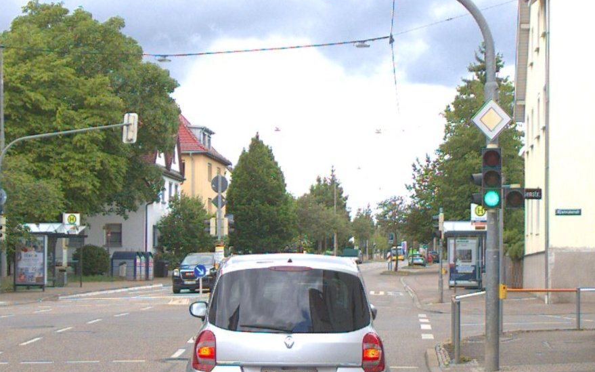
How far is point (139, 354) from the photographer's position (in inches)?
692

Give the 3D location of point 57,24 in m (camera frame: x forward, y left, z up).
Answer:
(65.88, 14.37, 9.18)

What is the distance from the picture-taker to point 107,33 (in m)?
62.4

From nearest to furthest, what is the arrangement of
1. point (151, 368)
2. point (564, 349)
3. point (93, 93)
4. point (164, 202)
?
point (151, 368) → point (564, 349) → point (93, 93) → point (164, 202)

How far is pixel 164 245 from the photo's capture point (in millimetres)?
74978

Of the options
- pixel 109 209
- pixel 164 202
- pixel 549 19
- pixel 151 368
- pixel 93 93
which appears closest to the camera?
pixel 151 368

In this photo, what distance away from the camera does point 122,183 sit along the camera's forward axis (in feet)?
198

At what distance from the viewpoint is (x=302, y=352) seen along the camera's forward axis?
8.23m

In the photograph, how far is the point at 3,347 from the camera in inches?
774

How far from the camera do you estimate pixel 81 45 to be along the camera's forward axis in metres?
62.7

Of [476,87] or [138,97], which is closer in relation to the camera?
[138,97]

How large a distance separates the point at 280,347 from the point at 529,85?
36.5 metres

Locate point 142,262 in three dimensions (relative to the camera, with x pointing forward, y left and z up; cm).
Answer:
(6417, 913, -430)

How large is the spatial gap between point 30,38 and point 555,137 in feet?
112

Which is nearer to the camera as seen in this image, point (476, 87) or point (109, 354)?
point (109, 354)

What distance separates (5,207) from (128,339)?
24.0 m

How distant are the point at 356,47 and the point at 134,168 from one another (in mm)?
24171

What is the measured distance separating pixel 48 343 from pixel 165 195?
190 feet

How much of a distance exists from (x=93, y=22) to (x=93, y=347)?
158 ft

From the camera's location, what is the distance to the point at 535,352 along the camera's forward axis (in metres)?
17.1

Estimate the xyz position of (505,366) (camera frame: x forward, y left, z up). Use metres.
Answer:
(15.50, -2.97, -2.45)

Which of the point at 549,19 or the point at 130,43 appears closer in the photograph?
the point at 549,19

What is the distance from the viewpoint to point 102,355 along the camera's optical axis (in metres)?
17.6
